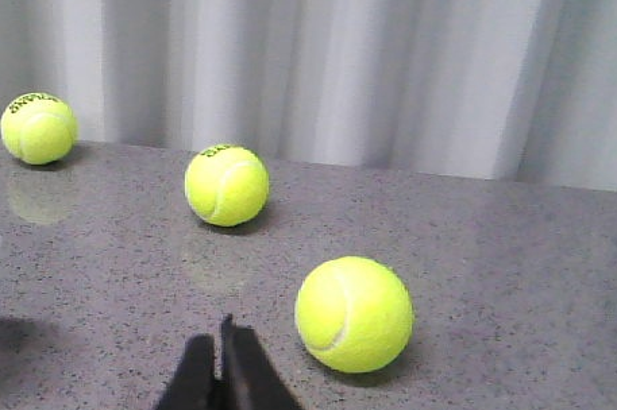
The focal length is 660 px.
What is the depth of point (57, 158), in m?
0.63
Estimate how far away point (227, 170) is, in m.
0.52
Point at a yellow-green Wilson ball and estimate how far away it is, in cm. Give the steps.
Location: (354, 308)
Opposite edges: (335, 259), (372, 370)
Size in pixels = √((372 − 335)² + (370 − 259)²) = 117 px
Actual size ≈ 6.5 cm
Depth = focal length × actual size ÷ size in pixels = 660 × 6.5 ÷ 117 = 36.7 cm
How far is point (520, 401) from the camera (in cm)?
38.0
